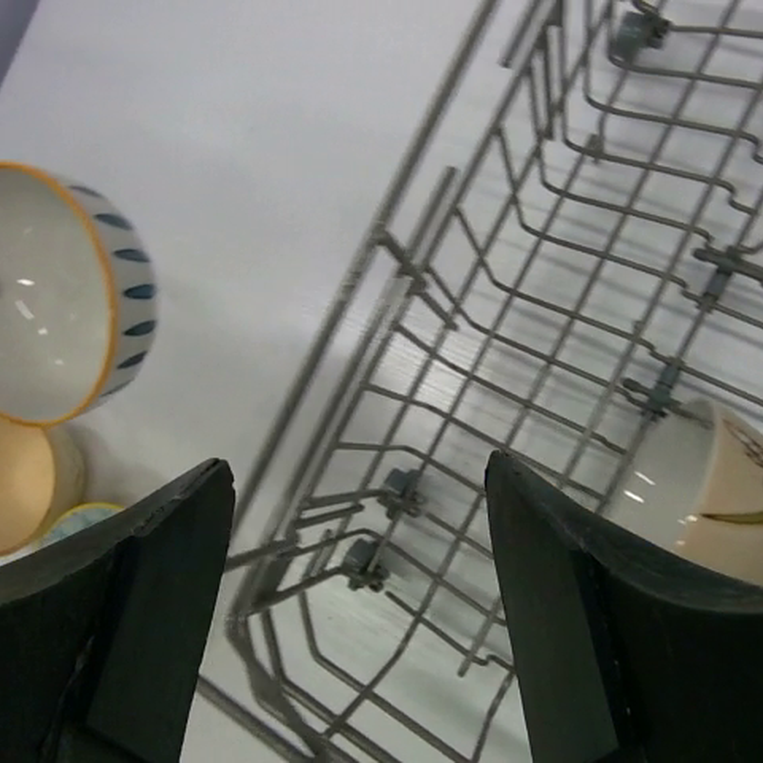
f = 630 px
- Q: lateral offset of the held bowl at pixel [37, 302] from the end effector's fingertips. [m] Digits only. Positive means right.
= -0.164
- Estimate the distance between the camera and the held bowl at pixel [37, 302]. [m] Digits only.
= 0.309
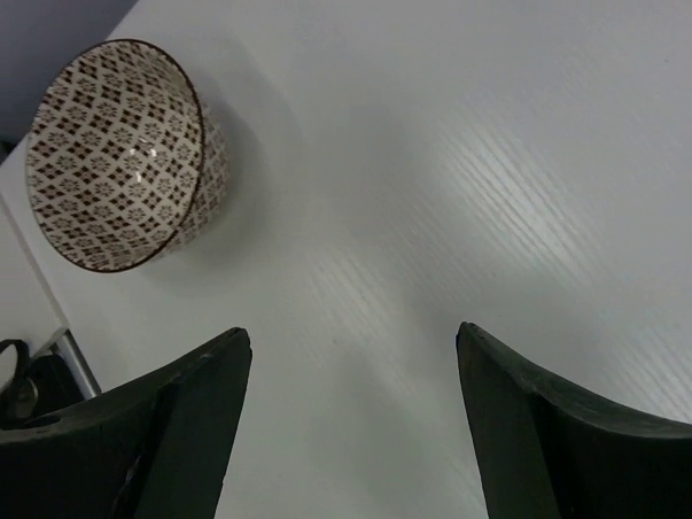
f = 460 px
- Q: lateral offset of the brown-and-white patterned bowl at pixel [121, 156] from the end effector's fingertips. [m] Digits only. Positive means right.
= -0.145
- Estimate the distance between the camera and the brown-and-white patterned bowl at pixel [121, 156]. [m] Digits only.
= 0.274
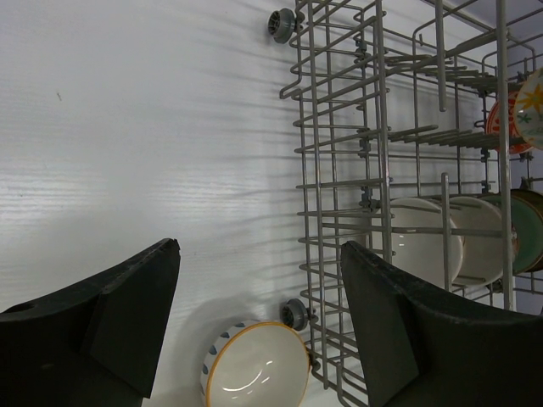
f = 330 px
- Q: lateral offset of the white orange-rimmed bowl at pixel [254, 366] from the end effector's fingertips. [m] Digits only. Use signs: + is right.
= -0.014
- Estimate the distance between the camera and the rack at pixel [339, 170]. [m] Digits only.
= 0.433
